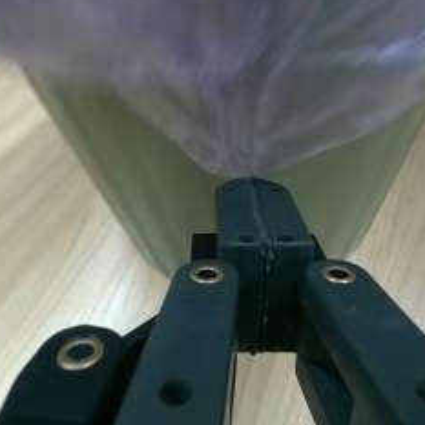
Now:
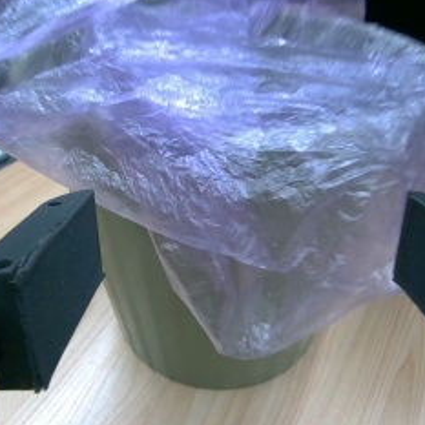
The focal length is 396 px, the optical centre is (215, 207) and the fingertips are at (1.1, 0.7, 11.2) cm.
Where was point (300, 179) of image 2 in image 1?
out of view
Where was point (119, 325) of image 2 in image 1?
[124, 231]
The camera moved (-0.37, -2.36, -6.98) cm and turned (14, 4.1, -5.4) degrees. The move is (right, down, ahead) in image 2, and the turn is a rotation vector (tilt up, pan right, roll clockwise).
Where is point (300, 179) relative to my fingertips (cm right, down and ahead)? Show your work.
Match in image 1: out of view, so can't triangulate
Estimated depth ≈ 14.2 cm
Right of the camera = (x − centre x) × depth ÷ focal length = (300 − 215) × 14.2 ÷ 396 = 3.0 cm
Down from the camera = (y − centre y) × depth ÷ focal length = (179 − 207) × 14.2 ÷ 396 = -1.0 cm
Offset = (right, down, depth) − fingertips = (3.0, -1.0, 14.2) − (1.1, 0.7, 11.2) = (1.9, -1.7, 3.0) cm
Between the fingers? no
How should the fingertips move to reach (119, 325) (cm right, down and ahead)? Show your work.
Match in image 1: (124, 231)
Lens distortion: small
Corrected for the turn = (124, 231) rotated by (-14, -4.1, 5.4) degrees = (82, 322)
Shift in x = 82 − 119 = -37 px
Pixels from centre = 82 − 215 = -133 px
Depth = (focal length × move right − pixels from centre × move ahead) ÷ shift = (396 × (-0.37) − (-133) × (-6.98)) ÷ (-37) = (-146.52 − 928.34) ÷ (-37) = -1074.86 ÷ (-37) = 29.1 cm
Right of the camera = (x − centre x) × depth ÷ focal length = (119 − 215) × 29.1 ÷ 396 = -7.1 cm
Down from the camera = (y − centre y) × depth ÷ focal length = (325 − 207) × 29.1 ÷ 396 = 8.7 cm
Offset = (right, down, depth) − fingertips = (-7.1, 8.7, 29.1) − (1.1, 0.7, 11.2) = (-8.2, 8.0, 17.9) cm
Between the fingers? no
